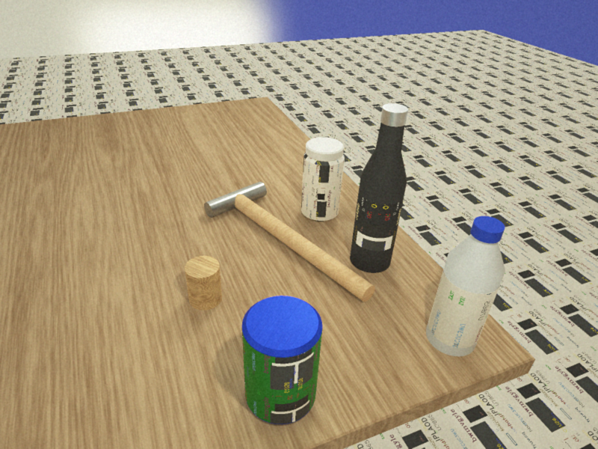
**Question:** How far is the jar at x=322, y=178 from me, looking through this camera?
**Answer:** 68.6 centimeters, roughly.

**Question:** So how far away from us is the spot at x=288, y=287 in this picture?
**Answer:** About 60.7 centimeters.

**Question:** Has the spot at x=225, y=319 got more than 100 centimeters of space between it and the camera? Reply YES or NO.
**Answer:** NO.

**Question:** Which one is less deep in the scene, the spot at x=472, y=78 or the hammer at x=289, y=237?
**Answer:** The hammer at x=289, y=237, by the look of it.

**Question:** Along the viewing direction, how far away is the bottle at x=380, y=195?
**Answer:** 56.6 centimeters or so.

